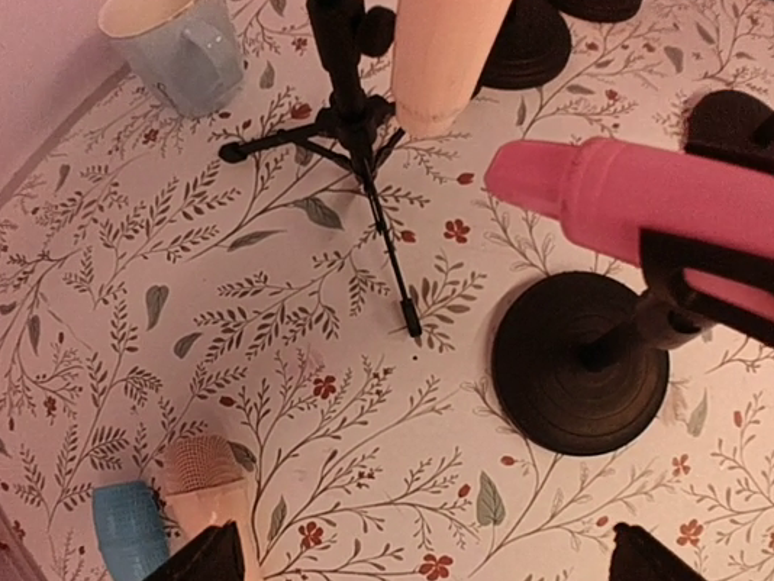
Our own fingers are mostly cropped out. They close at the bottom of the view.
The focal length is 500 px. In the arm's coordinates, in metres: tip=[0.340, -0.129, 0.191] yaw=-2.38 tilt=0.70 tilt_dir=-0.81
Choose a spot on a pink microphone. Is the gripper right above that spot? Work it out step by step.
Pink microphone: pixel (610, 190)
Where the gripper would land: (424, 479)
Gap right in the image ≈ 0.047 m
Gap up in the image ≈ 0.082 m
Image right, in the arm's axes = (cos(yaw), sin(yaw)) = (cos(-2.38), sin(-2.38)) = (-0.724, -0.690)
Image up, in the arm's axes = (-sin(yaw), cos(yaw)) = (0.690, -0.724)
Move = gap right · image right + gap up · image up = 0.047 · (-0.724, -0.690) + 0.082 · (0.690, -0.724) = (0.023, -0.092) m
Target = tip + move = (0.340, -0.129) + (0.023, -0.092) = (0.363, -0.221) m
Distance to move = √(0.023² + (-0.092)²) = 0.095 m
Lined up (within 0.02 m)? 0.095 ≥ 0.02, so no
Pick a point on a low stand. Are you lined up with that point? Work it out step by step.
Low stand: pixel (731, 119)
Where the gripper would land: (424, 479)
Gap right in the image ≈ 0.247 m
Gap up in the image ≈ 0.253 m
Image right, in the arm's axes = (cos(yaw), sin(yaw)) = (cos(-2.38), sin(-2.38)) = (-0.724, -0.690)
Image up, in the arm's axes = (-sin(yaw), cos(yaw)) = (0.690, -0.724)
Move = gap right · image right + gap up · image up = 0.247 · (-0.724, -0.690) + 0.253 · (0.690, -0.724) = (-0.004, -0.354) m
Target = tip + move = (0.340, -0.129) + (-0.004, -0.354) = (0.336, -0.483) m
Distance to move = √((-0.004)² + (-0.354)²) = 0.354 m
Lined up (within 0.02 m)? 0.354 ≥ 0.02, so no
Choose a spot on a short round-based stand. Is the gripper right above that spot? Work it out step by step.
Short round-based stand: pixel (576, 409)
Where the gripper would land: (424, 479)
Gap right in the image ≈ 0.088 m
Gap up in the image ≈ 0.038 m
Image right, in the arm's axes = (cos(yaw), sin(yaw)) = (cos(-2.38), sin(-2.38)) = (-0.724, -0.690)
Image up, in the arm's axes = (-sin(yaw), cos(yaw)) = (0.690, -0.724)
Move = gap right · image right + gap up · image up = 0.088 · (-0.724, -0.690) + 0.038 · (0.690, -0.724) = (-0.037, -0.088) m
Target = tip + move = (0.340, -0.129) + (-0.037, -0.088) = (0.303, -0.217) m
Distance to move = √((-0.037)² + (-0.088)²) = 0.095 m
Lined up (within 0.02 m)? 0.095 ≥ 0.02, so no
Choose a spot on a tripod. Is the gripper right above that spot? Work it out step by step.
Tripod: pixel (347, 32)
Where the gripper would land: (424, 479)
Gap right in the image ≈ -0.030 m
Gap up in the image ≈ 0.180 m
Image right, in the arm's axes = (cos(yaw), sin(yaw)) = (cos(-2.38), sin(-2.38)) = (-0.724, -0.690)
Image up, in the arm's axes = (-sin(yaw), cos(yaw)) = (0.690, -0.724)
Move = gap right · image right + gap up · image up = -0.030 · (-0.724, -0.690) + 0.180 · (0.690, -0.724) = (0.146, -0.110) m
Target = tip + move = (0.340, -0.129) + (0.146, -0.110) = (0.486, -0.239) m
Distance to move = √(0.146² + (-0.110)²) = 0.183 m
Lined up (within 0.02 m)? 0.183 ≥ 0.02, so no
